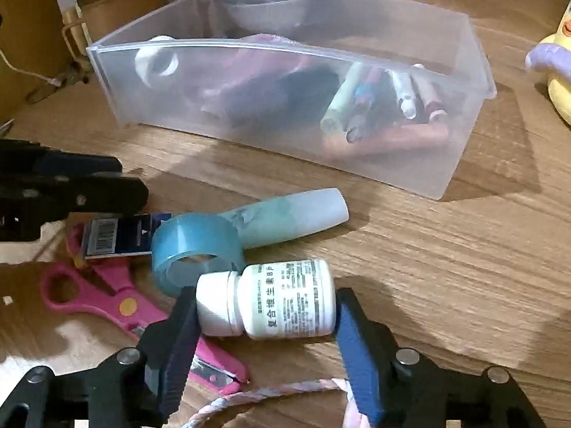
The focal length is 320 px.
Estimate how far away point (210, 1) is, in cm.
27.5
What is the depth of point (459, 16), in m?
0.184
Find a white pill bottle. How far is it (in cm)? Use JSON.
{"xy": [286, 299], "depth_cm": 10.7}
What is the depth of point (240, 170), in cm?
19.4
